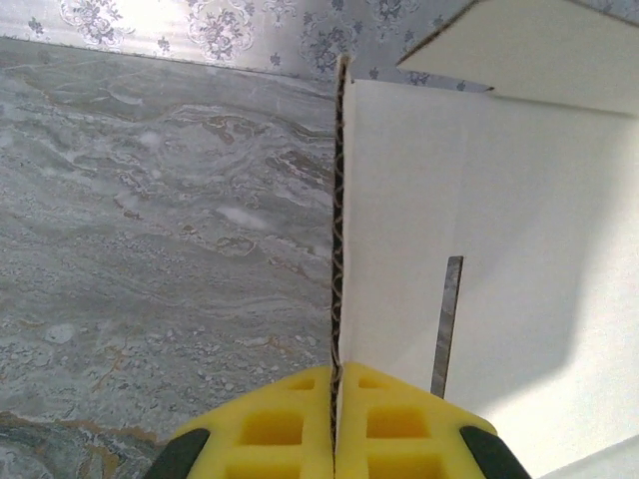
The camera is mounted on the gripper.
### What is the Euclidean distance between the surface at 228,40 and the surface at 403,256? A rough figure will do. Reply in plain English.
They're about 39cm apart.

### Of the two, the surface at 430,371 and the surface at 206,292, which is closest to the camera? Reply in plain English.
The surface at 430,371 is closest.

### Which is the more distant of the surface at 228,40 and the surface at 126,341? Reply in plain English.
The surface at 228,40 sits farther back.

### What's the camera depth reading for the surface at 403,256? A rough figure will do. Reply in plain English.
Looks like 11cm.

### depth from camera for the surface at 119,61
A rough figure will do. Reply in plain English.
39cm.

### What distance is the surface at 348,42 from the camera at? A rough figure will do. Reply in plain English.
It's roughly 43cm from the lens.

